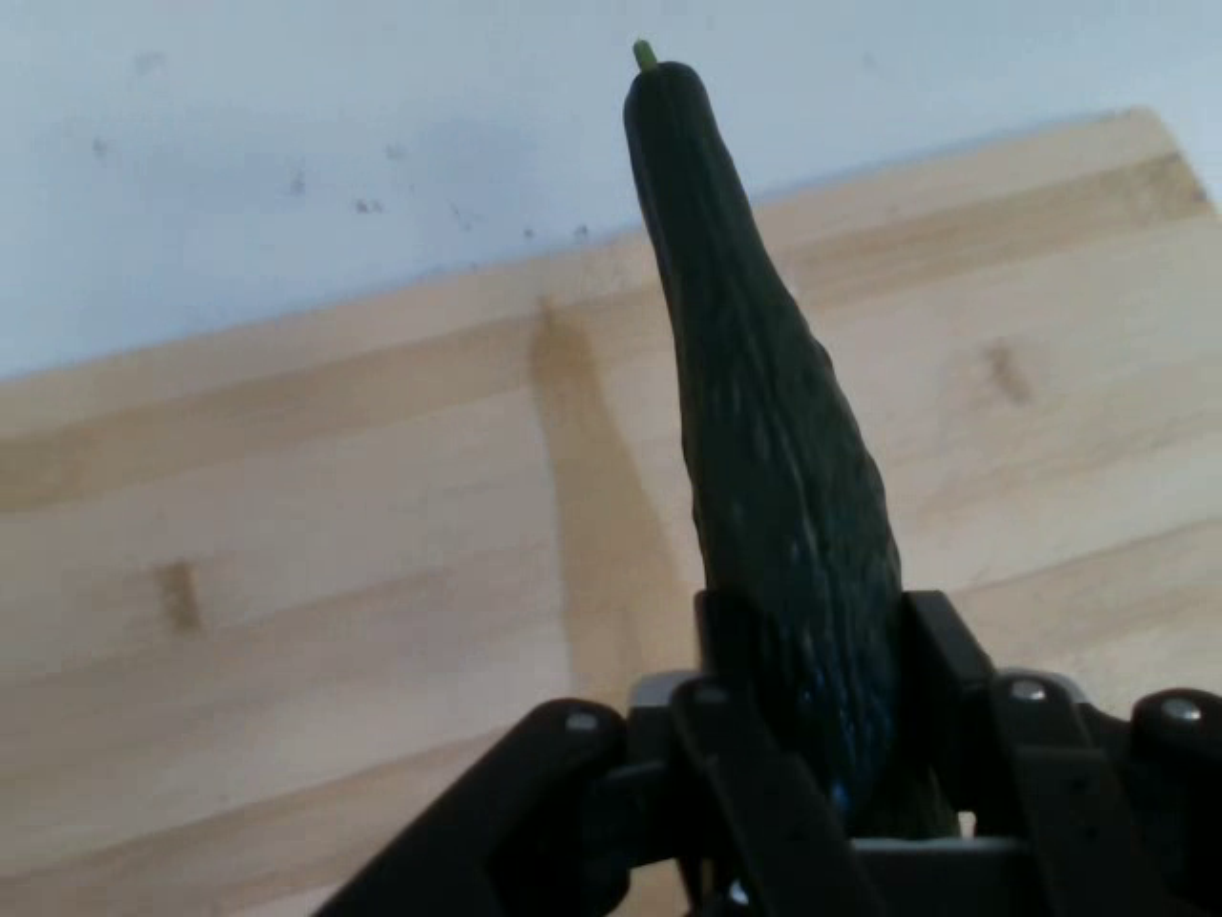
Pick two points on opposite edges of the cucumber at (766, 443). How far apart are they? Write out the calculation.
Actual span ~ 2.8 cm
Opposite edges: (686, 461), (856, 424)
Span in pixels = sqrt((856 - 686)**2 + (461 - 424)**2) = 174 px
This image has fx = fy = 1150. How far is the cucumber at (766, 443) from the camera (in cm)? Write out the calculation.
Depth = focal length * actual span / span in pixels = 1150 * 2.8 / 174 = 18.5 cm
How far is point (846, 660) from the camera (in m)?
0.162
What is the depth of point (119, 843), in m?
0.290
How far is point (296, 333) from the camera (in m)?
0.351
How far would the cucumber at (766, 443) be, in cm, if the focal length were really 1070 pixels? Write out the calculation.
Depth = focal length * actual span / span in pixels = 1070 * 2.8 / 174 = 17.2 cm
